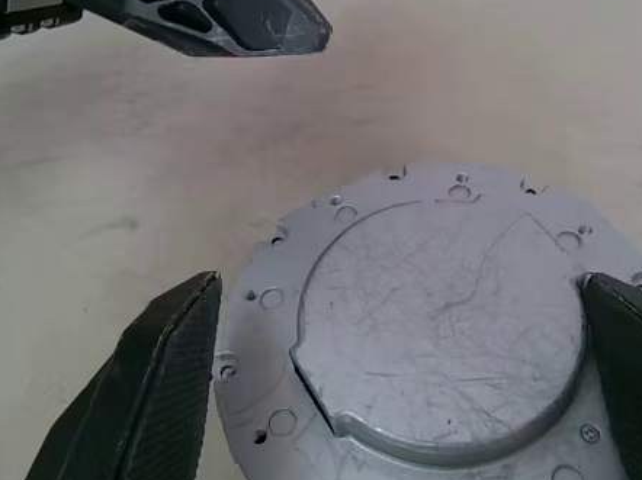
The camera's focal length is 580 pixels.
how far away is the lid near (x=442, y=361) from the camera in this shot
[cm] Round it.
9 cm
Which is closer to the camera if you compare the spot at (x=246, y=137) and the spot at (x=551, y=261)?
The spot at (x=551, y=261)
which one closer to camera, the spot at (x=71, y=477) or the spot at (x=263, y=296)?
The spot at (x=71, y=477)
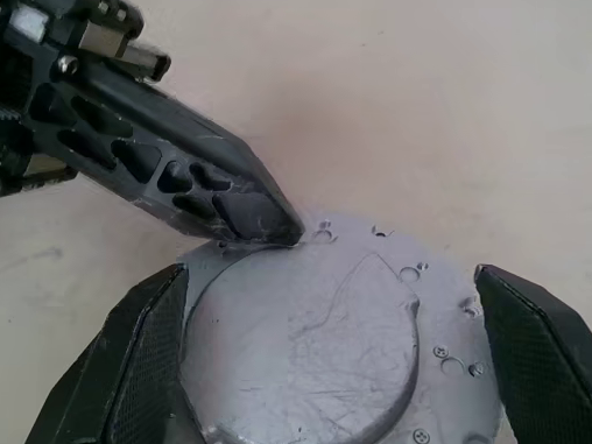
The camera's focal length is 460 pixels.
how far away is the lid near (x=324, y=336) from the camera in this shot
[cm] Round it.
10 cm
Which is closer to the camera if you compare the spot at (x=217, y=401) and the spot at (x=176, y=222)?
The spot at (x=217, y=401)
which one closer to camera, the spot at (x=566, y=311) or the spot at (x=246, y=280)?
The spot at (x=566, y=311)
